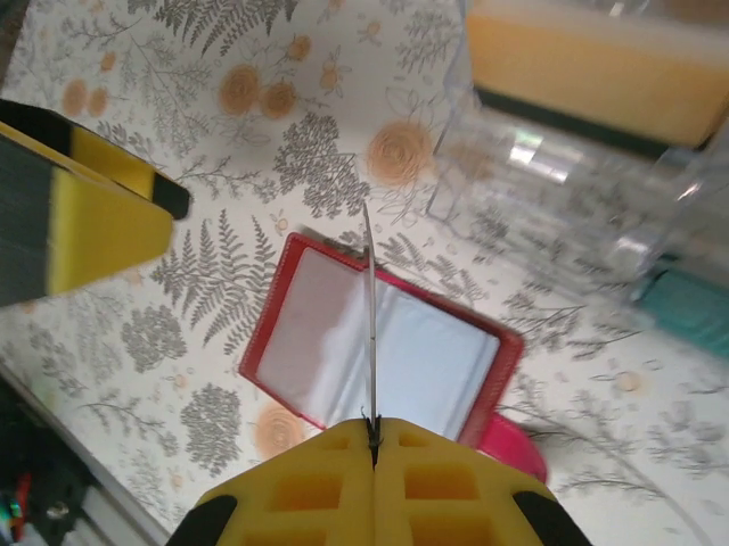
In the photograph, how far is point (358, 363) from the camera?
0.259 metres

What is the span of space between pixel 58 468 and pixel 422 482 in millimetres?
420

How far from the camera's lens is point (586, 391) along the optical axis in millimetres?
213

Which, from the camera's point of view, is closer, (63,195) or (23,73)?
(63,195)

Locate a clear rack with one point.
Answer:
(547,183)

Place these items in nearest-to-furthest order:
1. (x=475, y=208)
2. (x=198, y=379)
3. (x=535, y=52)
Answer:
(x=535, y=52) < (x=475, y=208) < (x=198, y=379)

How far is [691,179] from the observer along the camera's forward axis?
20.2cm

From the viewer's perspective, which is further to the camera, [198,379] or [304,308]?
[198,379]

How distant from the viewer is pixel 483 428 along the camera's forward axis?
23.1 cm

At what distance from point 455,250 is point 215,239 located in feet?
0.594

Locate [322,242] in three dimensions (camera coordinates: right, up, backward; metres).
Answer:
(-0.029, 0.019, -0.288)

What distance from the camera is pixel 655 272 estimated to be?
0.169 meters

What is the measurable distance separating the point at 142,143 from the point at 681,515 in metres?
0.436

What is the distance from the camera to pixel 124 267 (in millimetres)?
136

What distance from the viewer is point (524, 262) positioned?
23.2 cm

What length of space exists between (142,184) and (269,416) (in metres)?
0.164

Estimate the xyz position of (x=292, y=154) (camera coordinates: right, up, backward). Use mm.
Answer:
(-52, 82, -306)

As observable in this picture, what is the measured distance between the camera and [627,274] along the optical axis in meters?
0.210
